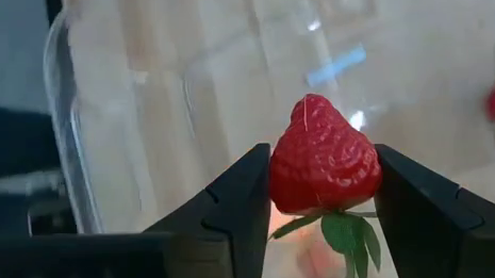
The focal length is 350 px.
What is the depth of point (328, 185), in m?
0.087
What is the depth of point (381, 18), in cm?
23.8
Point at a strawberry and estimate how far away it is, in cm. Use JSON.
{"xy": [325, 168], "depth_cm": 8.8}
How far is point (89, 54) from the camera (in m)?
0.314
